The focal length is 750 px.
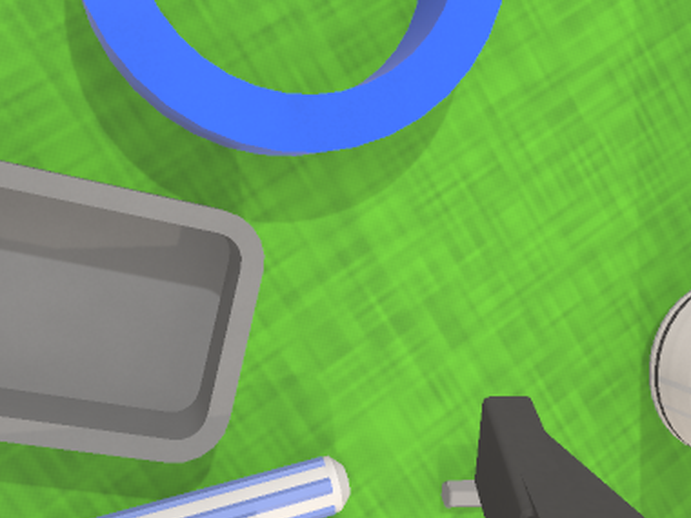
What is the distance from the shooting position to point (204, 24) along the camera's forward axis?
184 millimetres

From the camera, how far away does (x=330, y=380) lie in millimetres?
203

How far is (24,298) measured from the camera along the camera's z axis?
177mm

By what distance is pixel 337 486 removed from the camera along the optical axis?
0.627 ft

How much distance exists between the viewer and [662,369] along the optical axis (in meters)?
0.219

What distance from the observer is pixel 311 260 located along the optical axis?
0.198 meters

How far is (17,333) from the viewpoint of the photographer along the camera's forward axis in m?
0.177

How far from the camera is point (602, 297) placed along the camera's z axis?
0.223 m

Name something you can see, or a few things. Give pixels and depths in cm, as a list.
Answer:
- tray [2,300]: 17.5 cm
